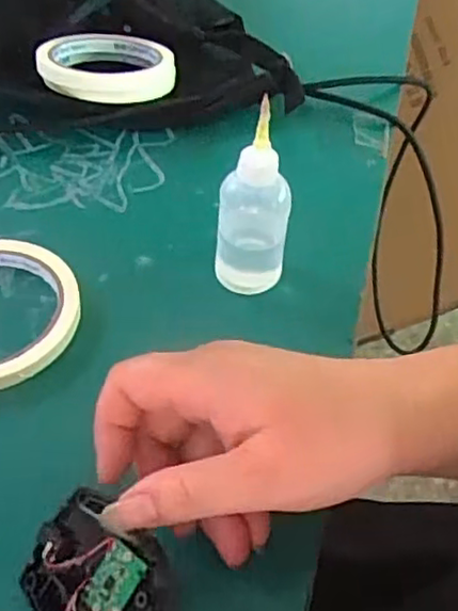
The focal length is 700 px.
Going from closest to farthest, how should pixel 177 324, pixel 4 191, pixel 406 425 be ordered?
pixel 406 425, pixel 177 324, pixel 4 191

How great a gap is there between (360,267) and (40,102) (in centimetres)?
25.0

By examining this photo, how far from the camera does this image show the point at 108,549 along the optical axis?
0.29 m

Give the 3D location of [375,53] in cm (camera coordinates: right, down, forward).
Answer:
(20.1, -34.6, 94.8)

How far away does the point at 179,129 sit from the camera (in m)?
0.49

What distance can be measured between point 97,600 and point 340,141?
0.34m

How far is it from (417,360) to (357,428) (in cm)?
4.1

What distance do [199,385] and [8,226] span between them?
8.07 inches

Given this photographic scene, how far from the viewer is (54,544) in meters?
0.28

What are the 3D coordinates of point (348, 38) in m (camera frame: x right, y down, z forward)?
(0.158, -0.352, 0.908)

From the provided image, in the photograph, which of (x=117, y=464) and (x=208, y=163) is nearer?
(x=117, y=464)

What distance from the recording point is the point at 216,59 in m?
0.53

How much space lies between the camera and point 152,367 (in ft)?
0.94

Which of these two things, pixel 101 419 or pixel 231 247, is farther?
pixel 231 247

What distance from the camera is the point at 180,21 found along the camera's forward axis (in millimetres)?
518

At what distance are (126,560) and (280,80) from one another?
34.9cm

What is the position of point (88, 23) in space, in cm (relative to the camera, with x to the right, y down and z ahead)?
(-10.9, -21.8, 52.6)

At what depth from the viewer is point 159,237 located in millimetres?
426

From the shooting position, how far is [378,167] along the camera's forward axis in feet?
1.59

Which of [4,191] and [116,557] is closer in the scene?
[116,557]

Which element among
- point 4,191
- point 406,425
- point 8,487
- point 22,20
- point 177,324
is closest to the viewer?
point 406,425

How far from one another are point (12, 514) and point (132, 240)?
17.4cm

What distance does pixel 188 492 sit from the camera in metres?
0.27
